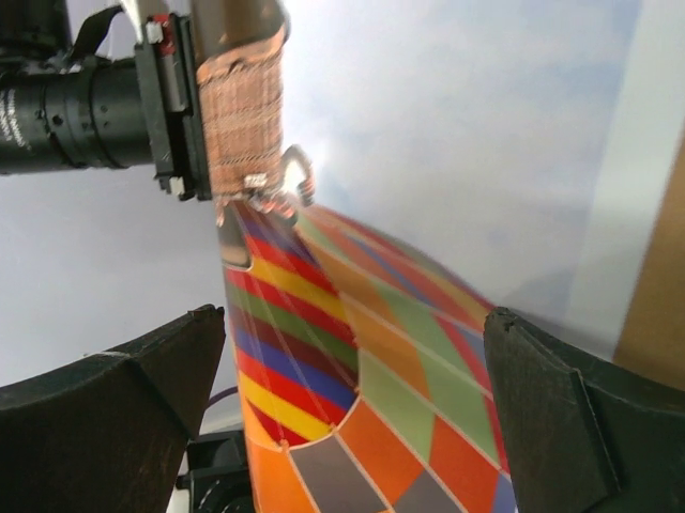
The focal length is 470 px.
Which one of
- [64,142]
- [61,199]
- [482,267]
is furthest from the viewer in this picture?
[61,199]

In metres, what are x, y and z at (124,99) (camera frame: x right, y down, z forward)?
(-0.119, -0.086, 0.262)

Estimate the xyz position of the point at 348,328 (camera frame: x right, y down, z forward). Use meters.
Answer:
(0.003, 0.027, 0.176)

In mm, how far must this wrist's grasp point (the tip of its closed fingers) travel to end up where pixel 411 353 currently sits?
34

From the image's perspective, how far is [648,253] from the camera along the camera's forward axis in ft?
0.391

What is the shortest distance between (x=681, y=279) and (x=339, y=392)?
0.411 feet

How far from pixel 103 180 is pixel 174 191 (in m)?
0.287

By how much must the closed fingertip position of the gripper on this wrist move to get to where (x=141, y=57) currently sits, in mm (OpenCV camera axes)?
(-107, -123, 99)

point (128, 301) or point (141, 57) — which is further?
point (128, 301)

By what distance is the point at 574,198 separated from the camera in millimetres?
130

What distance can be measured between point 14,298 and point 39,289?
2.5cm

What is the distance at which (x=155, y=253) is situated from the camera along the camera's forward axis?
1.829 ft

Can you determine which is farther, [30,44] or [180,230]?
[180,230]

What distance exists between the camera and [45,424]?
0.071 metres

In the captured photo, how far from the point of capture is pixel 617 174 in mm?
122

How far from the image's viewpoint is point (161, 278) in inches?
22.59

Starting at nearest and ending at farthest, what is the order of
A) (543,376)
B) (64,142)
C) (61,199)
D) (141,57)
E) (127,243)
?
(543,376) < (141,57) < (64,142) < (61,199) < (127,243)

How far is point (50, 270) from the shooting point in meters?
0.523

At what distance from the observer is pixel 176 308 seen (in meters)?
0.600

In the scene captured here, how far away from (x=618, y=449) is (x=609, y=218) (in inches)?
3.09

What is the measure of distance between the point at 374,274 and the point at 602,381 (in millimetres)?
93

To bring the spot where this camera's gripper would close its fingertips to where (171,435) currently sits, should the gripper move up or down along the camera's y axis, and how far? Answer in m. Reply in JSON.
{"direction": "down", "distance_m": 0.024}

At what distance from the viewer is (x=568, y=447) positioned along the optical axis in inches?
3.29

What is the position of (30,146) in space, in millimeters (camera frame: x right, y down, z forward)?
(-173, -61, 269)

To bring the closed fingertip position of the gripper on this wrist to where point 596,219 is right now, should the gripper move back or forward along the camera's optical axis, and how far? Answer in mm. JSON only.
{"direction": "back", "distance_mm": 22}

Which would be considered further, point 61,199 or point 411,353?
point 61,199

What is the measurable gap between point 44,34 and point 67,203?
267 millimetres
